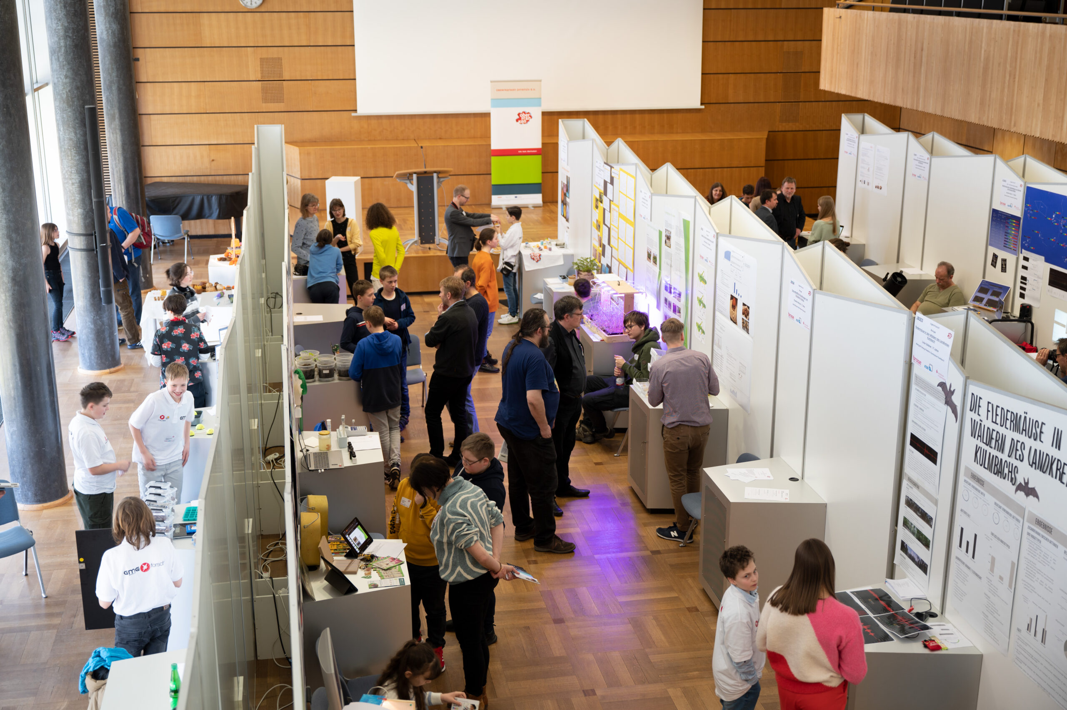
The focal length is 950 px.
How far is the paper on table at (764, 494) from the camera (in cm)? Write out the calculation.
Edges: (744, 493), (789, 496)
Actual span ~ 25.8 cm
Span in pixels = sqrt((789 - 744)**2 + (496 - 493)**2) = 45 px
Distance = focal length * actual span / span in pixels = 950 * 25.8 / 45 = 544.7 cm
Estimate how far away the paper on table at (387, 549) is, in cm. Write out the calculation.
Edges: (367, 547), (404, 549)
Actual span ~ 18.9 cm
Span in pixels = sqrt((404 - 367)**2 + (549 - 547)**2) = 37 px
Distance = focal length * actual span / span in pixels = 950 * 18.9 / 37 = 485.3 cm
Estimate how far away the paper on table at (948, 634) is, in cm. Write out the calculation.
Edges: (930, 625), (972, 644)
Actual span ~ 21.0 cm
Span in pixels = sqrt((972 - 930)**2 + (644 - 625)**2) = 46 px
Distance = focal length * actual span / span in pixels = 950 * 21.0 / 46 = 433.7 cm
